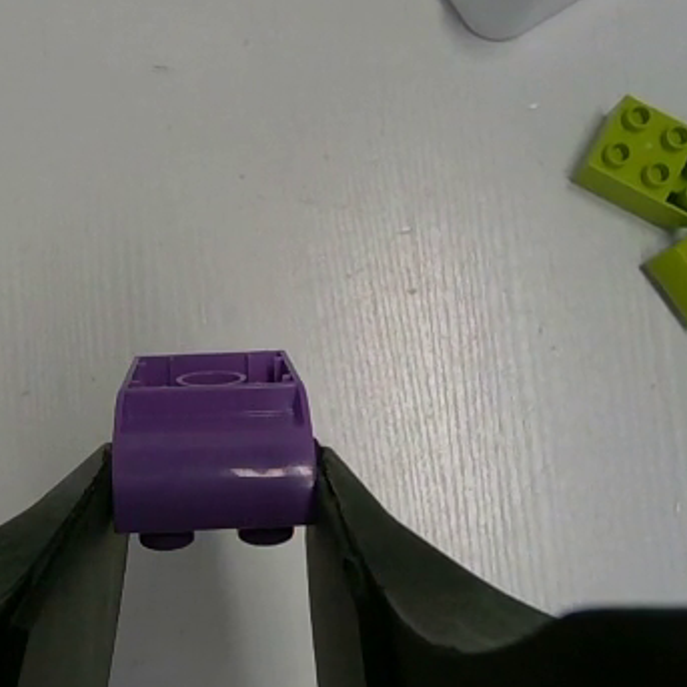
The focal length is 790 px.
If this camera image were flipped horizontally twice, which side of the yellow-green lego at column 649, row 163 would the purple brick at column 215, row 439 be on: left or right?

left

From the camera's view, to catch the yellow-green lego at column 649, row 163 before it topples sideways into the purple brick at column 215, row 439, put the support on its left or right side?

left

